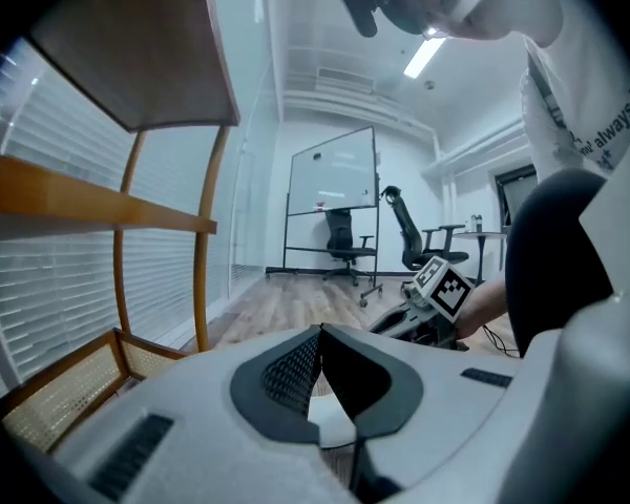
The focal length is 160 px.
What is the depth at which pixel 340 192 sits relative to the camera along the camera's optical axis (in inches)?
62.92

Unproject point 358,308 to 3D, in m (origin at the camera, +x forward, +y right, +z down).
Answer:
(1.123, 0.323, 0.419)

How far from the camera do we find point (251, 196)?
1.334 meters

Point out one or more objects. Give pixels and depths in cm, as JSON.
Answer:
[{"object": "whiteboard", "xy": [332, 182], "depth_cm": 166.4}]

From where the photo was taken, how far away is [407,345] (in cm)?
7.0

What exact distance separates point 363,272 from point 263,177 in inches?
73.07

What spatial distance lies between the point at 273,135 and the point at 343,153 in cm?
102.1

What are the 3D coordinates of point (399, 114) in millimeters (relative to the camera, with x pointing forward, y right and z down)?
(2013, 1477, -2367)

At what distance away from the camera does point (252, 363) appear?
6.4 cm

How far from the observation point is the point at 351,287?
173.2 centimetres

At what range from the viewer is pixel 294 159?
2.022m

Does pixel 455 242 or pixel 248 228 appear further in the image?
pixel 455 242

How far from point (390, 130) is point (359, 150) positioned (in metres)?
1.857

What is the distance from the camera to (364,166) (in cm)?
141.7

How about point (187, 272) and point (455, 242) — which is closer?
point (187, 272)

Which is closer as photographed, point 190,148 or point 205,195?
point 205,195

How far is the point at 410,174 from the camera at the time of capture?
2.489 meters

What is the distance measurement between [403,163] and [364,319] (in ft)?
9.499
